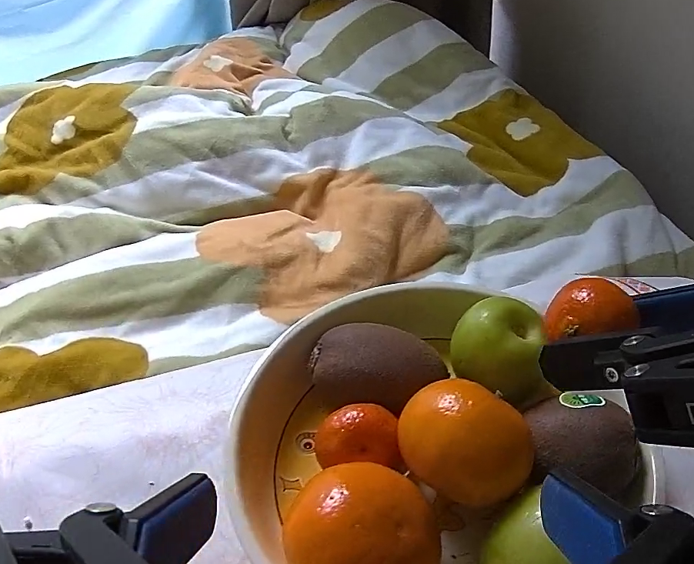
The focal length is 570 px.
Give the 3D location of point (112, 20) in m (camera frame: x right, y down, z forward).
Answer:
(-0.564, -0.642, 1.203)

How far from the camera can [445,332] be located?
12.09 inches

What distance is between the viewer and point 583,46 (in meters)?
1.016

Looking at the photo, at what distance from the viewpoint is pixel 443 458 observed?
21.3 centimetres

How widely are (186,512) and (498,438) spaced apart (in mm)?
130

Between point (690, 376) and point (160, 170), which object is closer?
point (690, 376)

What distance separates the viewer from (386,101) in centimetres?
94.9

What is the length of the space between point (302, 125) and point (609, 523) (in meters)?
0.744

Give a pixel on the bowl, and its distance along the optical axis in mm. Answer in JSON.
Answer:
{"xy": [253, 425], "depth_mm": 254}

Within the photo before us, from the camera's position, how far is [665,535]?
8.3cm

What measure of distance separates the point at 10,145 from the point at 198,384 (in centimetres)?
72.5

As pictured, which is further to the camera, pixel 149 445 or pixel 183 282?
pixel 183 282

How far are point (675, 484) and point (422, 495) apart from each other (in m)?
0.154

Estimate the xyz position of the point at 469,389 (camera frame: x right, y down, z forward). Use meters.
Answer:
(0.049, 0.043, 0.225)

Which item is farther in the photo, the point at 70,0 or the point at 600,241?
the point at 70,0

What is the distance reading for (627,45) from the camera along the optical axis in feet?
2.967

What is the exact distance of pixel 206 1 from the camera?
1262mm

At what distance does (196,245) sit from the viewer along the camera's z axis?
2.092 ft
